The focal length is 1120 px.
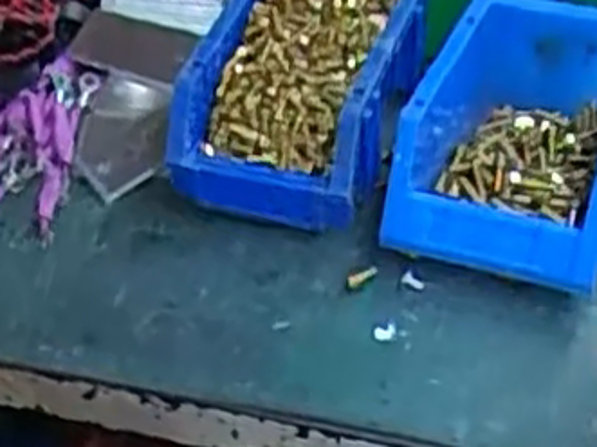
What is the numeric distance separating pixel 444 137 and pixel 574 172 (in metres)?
0.070

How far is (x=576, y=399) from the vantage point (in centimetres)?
50.1

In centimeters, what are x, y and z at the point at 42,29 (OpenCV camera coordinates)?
(-15.2, -11.5, 66.9)

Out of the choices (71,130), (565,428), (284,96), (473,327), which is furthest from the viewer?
(71,130)

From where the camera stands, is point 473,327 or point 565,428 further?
point 473,327

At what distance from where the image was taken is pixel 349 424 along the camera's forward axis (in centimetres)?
49.5

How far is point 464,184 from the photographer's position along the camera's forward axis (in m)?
0.582

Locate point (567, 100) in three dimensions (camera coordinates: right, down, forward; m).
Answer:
(0.150, -0.069, 0.623)

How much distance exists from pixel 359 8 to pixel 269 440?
10.03 inches

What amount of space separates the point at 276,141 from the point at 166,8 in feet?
0.596

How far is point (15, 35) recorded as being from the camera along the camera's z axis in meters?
0.672

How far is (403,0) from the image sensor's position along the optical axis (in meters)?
0.630

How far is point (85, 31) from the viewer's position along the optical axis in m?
0.713

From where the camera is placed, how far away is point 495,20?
2.018 ft

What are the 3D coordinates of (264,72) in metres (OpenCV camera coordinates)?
(-0.018, -0.080, 0.598)

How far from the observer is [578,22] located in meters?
0.598

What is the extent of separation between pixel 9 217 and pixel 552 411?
1.004 ft

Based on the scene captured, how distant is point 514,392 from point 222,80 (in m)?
0.224

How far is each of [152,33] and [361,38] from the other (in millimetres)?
158

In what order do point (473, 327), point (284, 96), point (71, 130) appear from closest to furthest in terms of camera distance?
point (473, 327) < point (284, 96) < point (71, 130)

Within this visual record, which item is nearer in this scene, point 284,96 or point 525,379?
point 525,379

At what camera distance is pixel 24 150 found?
64.2 cm
